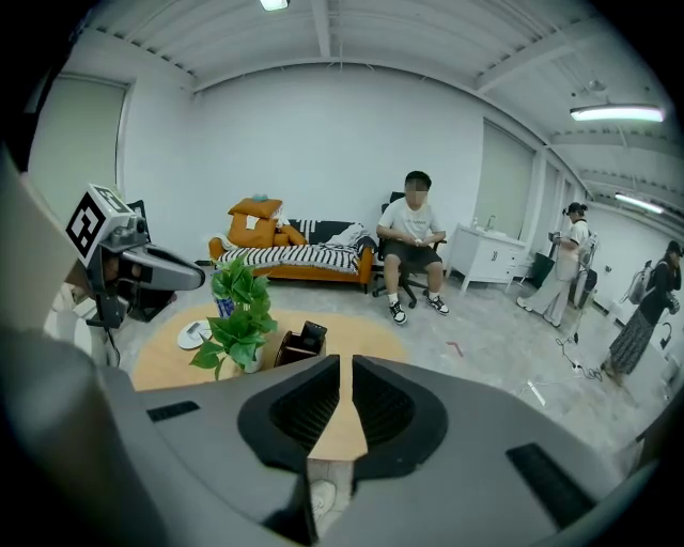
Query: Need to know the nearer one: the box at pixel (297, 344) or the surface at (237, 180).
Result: The box at pixel (297, 344) is in front.
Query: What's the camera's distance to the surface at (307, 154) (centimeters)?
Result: The camera is 161 centimeters from the surface at (307, 154).
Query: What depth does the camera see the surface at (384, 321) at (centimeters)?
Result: About 130 centimeters.
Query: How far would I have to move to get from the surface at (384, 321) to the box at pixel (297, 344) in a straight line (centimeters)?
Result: About 104 centimeters.
